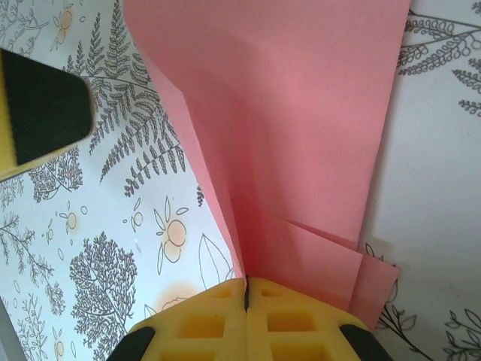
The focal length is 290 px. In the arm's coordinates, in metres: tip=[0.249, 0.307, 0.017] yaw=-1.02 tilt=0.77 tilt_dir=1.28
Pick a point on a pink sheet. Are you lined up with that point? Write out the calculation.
Pink sheet: pixel (274, 88)
Going straight down, the gripper lands at: (256, 287)
Offset right in the image ≈ 0.012 m
Offset up in the image ≈ 0.064 m
Image right, in the arm's axes = (cos(yaw), sin(yaw)) = (cos(-1.02), sin(-1.02)) = (0.523, -0.852)
Image up, in the arm's axes = (-sin(yaw), cos(yaw)) = (0.852, 0.523)
Move = offset right * image right + offset up * image up = 0.012 * (0.523, -0.852) + 0.064 * (0.852, 0.523) = (0.061, 0.023) m
Goal = tip + move = (0.249, 0.307) + (0.061, 0.023) = (0.310, 0.330) m
Distance to move = sqrt(0.061^2 + 0.023^2) = 0.065 m
Lined up (within 0.02 m)? 0.065 >= 0.02, so no
